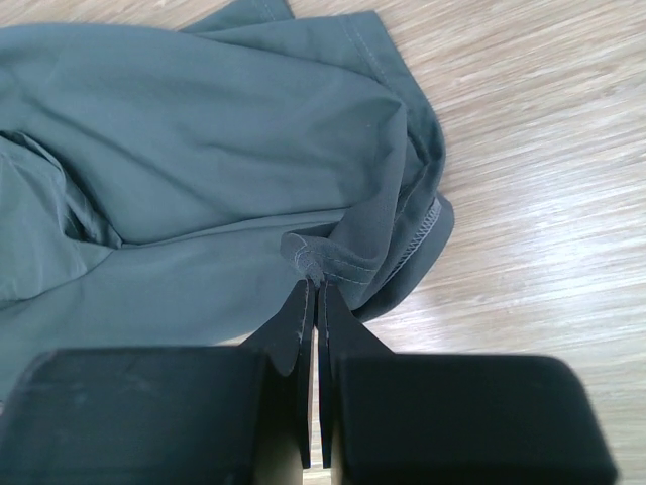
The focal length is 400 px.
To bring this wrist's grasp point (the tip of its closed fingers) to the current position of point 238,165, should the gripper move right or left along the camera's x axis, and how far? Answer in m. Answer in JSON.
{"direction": "left", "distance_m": 0.059}

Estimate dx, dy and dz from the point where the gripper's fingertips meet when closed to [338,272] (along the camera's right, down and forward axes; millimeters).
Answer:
(9, -5, 20)

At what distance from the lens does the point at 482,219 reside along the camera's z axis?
24.6 cm

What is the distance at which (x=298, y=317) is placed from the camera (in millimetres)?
102

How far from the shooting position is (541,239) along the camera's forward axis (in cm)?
23.8

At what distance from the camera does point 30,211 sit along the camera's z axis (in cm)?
32.6

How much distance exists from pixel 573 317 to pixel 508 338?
1.57 inches

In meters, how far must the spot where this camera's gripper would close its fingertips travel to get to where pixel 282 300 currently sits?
0.148

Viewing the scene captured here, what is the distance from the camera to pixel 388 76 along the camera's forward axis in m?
0.247

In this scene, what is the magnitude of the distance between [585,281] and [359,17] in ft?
0.696

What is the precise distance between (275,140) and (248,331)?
14.5 cm

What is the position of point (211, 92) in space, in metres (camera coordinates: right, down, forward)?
(-0.080, -0.106, 0.279)

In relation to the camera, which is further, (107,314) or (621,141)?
(107,314)

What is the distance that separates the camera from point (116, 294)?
32.8cm

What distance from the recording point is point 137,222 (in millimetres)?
313

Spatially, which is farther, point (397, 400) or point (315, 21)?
point (315, 21)

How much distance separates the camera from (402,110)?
0.794 ft

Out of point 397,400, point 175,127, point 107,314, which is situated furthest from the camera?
point 107,314

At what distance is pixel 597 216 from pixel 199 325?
0.286 m

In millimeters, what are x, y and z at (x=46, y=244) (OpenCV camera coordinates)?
(-233, 2, 328)

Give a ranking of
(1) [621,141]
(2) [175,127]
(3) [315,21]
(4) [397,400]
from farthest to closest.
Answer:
(2) [175,127] → (3) [315,21] → (1) [621,141] → (4) [397,400]

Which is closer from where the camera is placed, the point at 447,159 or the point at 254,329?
the point at 447,159

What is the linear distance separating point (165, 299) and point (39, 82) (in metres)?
0.202

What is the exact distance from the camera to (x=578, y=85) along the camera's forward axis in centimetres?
22.2

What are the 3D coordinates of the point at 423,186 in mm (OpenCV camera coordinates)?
(60, -34, 239)

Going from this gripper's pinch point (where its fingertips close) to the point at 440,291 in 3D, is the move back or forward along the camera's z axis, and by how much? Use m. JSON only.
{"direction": "forward", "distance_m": 0.110}
